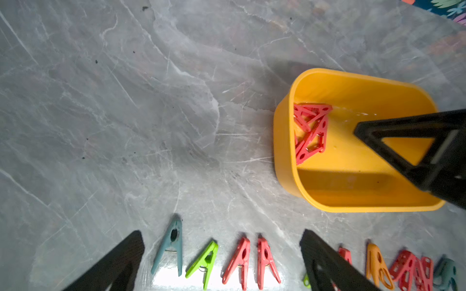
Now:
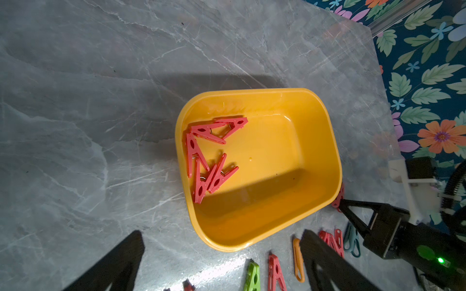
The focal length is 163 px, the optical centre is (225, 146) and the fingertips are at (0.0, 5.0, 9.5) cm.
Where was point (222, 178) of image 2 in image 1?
[308, 153]
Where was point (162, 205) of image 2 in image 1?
[251, 162]
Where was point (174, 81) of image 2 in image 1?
[277, 64]
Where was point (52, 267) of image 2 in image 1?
[175, 178]
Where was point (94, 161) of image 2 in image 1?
[212, 112]
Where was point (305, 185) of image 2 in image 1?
[391, 191]
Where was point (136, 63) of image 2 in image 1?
[251, 45]
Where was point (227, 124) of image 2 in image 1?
[314, 110]
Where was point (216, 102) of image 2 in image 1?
[319, 82]
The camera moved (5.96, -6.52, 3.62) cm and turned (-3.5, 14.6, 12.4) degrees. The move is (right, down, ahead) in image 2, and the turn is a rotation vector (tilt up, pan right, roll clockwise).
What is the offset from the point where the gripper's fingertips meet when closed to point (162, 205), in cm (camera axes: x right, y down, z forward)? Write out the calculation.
Same point in image 1: (251, 162)
Lens distortion: small
Corrected for the turn = (251, 162) rotated by (3.5, -14.6, -12.4) degrees = (211, 151)
Parallax in y = 151 − 205 = -54 px
Pixels from centre = 151 − 146 = 5 px
Depth = (focal length × move down − pixels from centre × move ahead) ÷ parallax = (163 × (-6.52) − 5 × 3.62) ÷ (-54) = (-1062.76 − 18.1) ÷ (-54) = -1080.86 ÷ (-54) = 20.0 cm
Right of the camera ≈ -7.8 cm
Down from the camera ≈ 6.8 cm
Offset = (right, down, depth) − fingertips = (-7.8, 6.8, 20.0) − (0.0, 5.0, 9.5) = (-7.8, 1.8, 10.5) cm
Between the fingers? no
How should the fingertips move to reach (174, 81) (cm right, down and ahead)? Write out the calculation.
Same point in image 1: (277, 64)
Lens distortion: small
Corrected for the turn = (277, 64) rotated by (3.5, -14.6, -12.4) degrees = (216, 49)
Parallax in x = 216 − 174 = 42 px
Pixels from centre = 216 − 225 = -9 px
Depth = (focal length × move right − pixels from centre × move ahead) ÷ parallax = (163 × 5.96 − (-9) × 3.62) ÷ 42 = (971.48 − (-32.58)) ÷ 42 = 1004.06 ÷ 42 = 23.9 cm
Right of the camera ≈ -7.5 cm
Down from the camera ≈ -8.9 cm
Offset = (right, down, depth) − fingertips = (-7.5, -8.9, 23.9) − (0.0, 5.0, 9.5) = (-7.5, -13.9, 14.4) cm
Between the fingers? no
